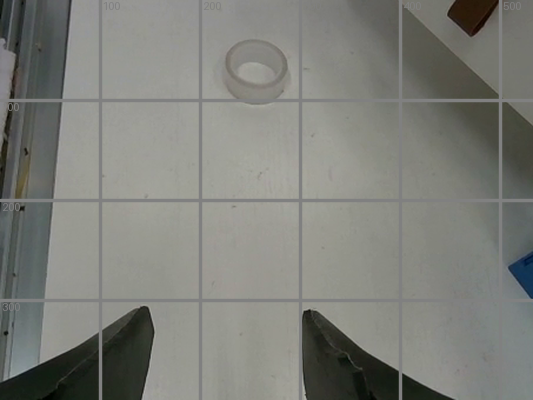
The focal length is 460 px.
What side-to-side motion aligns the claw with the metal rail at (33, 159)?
To line the gripper up with the metal rail at (33, 159), it needs to move 16.3 cm to the left.
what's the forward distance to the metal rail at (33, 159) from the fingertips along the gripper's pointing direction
The axial distance from the jaws to the metal rail at (33, 159) is 21.5 cm.
